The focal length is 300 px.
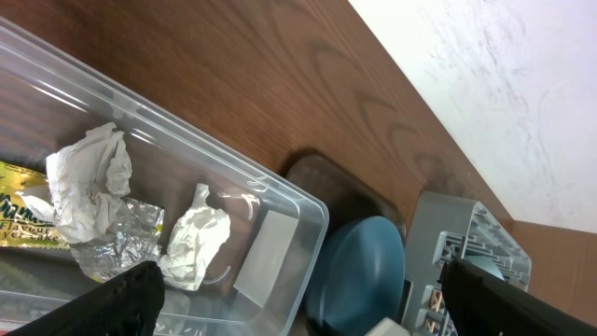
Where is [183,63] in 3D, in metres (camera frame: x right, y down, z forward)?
(-0.113, -0.102, 0.291)

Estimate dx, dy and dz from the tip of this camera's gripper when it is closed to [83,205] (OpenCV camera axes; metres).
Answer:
(-0.147, -0.009, 0.108)

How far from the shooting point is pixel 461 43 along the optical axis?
1.407 feet

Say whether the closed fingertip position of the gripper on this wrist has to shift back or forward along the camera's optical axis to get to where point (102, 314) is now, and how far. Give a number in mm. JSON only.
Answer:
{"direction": "back", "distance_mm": 25}

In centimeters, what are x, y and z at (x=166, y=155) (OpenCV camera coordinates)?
(-12.6, -1.3, 28.2)

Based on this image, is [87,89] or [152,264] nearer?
[152,264]

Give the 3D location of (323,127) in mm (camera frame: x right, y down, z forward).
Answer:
(30, -56, 414)

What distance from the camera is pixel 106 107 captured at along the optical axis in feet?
0.793

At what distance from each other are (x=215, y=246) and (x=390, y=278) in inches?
11.57

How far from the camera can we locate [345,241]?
410 millimetres

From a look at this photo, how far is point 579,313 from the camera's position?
82.7 centimetres

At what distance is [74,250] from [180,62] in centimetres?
18.4

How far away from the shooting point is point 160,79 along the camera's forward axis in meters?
0.279

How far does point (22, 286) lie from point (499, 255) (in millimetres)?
877

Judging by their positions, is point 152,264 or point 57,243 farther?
point 57,243

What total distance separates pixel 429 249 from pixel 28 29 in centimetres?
58.5

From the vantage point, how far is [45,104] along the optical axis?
0.226 metres

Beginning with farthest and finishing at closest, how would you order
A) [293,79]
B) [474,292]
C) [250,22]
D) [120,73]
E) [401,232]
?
[401,232] > [293,79] > [250,22] > [120,73] > [474,292]

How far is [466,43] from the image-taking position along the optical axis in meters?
0.424

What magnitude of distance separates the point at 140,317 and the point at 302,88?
1.106 feet

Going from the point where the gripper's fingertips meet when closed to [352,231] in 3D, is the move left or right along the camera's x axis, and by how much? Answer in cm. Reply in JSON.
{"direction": "right", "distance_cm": 7.1}

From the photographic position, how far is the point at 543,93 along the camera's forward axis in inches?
17.98

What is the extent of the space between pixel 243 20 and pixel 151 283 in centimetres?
30.9

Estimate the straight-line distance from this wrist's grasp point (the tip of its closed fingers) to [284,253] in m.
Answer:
0.211

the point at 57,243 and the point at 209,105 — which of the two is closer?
the point at 57,243

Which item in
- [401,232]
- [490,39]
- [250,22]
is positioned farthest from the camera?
[401,232]

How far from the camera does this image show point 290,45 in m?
0.371
